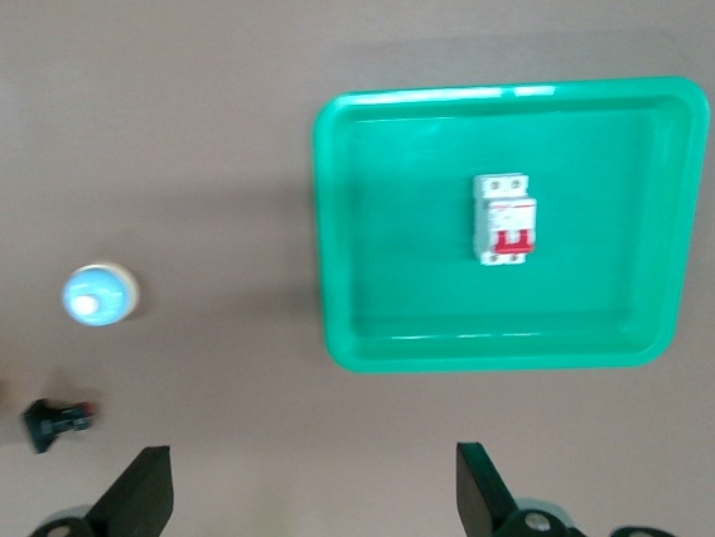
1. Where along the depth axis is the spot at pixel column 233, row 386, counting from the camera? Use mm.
~526 mm
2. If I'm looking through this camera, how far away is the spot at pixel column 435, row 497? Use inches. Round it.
~22 in
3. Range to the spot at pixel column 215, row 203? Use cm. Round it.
~47 cm
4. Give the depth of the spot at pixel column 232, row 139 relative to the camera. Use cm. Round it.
~45 cm
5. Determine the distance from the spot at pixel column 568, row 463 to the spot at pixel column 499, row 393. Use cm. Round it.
~12 cm
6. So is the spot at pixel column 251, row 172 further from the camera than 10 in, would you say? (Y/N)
Y
